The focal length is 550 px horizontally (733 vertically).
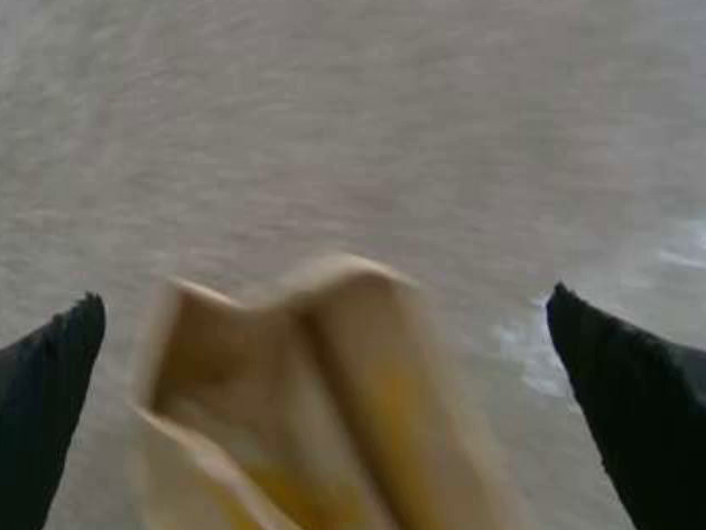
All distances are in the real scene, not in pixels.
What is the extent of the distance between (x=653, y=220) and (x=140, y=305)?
242mm

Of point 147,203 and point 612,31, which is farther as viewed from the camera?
point 612,31

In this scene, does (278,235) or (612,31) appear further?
(612,31)

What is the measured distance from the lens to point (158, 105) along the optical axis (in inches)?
8.84

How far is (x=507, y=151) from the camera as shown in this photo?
0.267 meters

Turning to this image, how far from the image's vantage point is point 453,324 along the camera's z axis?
24.7 centimetres

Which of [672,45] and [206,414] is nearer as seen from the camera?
[206,414]

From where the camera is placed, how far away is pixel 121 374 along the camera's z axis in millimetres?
204

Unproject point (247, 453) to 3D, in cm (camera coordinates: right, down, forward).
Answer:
(-4.3, 5.7, 21.5)

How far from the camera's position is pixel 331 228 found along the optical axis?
0.238 m

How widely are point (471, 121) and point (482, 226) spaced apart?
0.123ft

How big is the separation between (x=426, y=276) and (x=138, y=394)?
12.8 centimetres

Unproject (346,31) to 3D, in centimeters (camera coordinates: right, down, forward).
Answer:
(-0.4, -7.9, 25.4)

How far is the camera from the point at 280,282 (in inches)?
8.92

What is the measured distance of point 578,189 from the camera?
275 mm

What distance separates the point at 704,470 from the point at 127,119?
20.9 centimetres

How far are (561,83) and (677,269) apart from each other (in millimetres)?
87

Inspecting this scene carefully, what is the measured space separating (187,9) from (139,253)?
83 mm

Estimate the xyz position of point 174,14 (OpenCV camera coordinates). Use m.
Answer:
(-0.077, -0.081, 0.232)

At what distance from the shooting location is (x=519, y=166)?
26.8 centimetres

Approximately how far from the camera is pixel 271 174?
234 millimetres
